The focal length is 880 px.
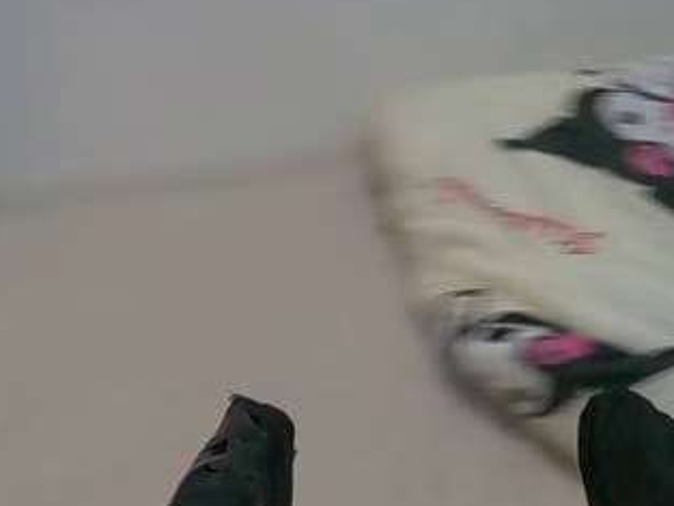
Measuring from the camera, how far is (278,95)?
3.078ft

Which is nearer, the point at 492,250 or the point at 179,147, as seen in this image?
the point at 492,250

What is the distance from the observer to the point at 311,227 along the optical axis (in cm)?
86.3

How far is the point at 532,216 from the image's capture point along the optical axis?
76.8 centimetres

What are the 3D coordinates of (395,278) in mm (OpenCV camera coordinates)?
(52, 24, 791)

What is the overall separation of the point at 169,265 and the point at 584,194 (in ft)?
1.256

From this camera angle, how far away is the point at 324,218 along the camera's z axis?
874 mm

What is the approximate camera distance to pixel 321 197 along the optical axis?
0.908 metres

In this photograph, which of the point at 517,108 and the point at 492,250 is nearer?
the point at 492,250

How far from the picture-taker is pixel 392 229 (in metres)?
0.822

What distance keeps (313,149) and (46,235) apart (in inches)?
11.62

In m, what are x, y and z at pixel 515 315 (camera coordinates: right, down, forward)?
(0.127, 0.045, 0.624)

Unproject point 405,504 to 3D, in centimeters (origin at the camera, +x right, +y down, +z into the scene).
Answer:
(4.6, 16.8, 57.2)

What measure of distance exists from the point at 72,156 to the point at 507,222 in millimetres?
463

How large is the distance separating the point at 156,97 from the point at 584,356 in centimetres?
54.4

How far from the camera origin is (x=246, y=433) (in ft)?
0.308

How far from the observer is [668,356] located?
52.6 cm

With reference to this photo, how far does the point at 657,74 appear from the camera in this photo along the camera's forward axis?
0.911 m

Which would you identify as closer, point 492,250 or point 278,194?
point 492,250

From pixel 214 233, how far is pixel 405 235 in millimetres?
193

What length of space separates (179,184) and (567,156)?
15.63 inches
